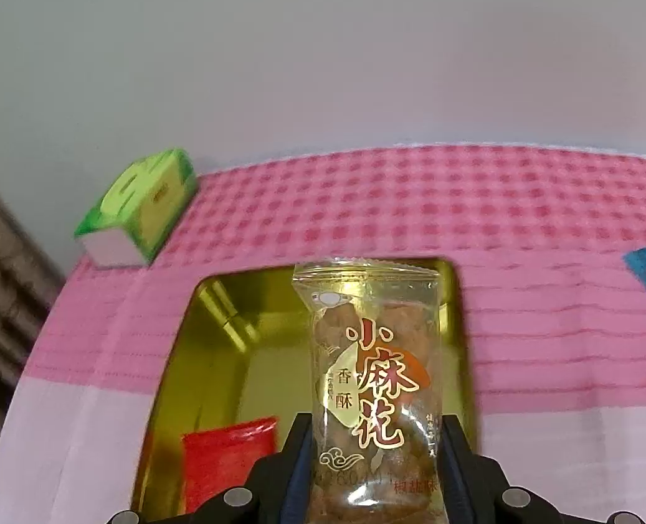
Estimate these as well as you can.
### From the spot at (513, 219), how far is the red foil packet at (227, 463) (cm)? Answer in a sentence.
It comes to 28cm.

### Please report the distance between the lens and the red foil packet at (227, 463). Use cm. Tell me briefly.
18cm from the camera.

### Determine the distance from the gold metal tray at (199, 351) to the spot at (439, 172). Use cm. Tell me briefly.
~28cm

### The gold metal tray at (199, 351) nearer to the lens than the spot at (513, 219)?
yes

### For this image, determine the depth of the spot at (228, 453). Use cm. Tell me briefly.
18cm.

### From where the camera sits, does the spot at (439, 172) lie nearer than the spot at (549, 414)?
no

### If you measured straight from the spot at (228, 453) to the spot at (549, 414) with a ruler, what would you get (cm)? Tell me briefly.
Around 18cm, point to point.

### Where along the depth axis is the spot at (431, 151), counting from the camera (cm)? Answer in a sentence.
It's about 39cm away.

